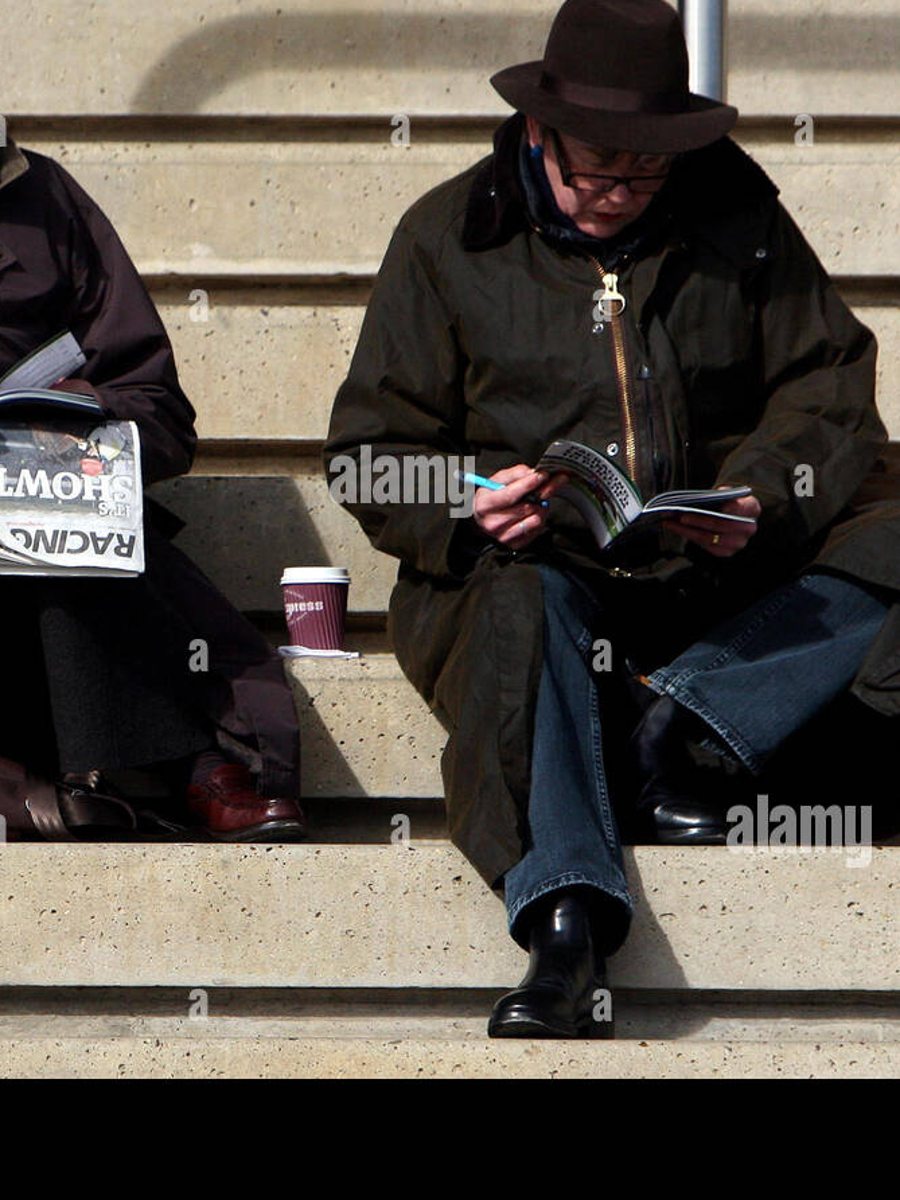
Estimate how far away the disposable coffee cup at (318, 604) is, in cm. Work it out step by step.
Edge pixels: (315, 567), (315, 652)
Actual size: about 13.3 cm
Size in the image = 652 - 567 = 85 px
Focal length: about 4480 px
Depth = focal length * actual size / size in the image = 4480 * 13.3 / 85 = 701.0 cm
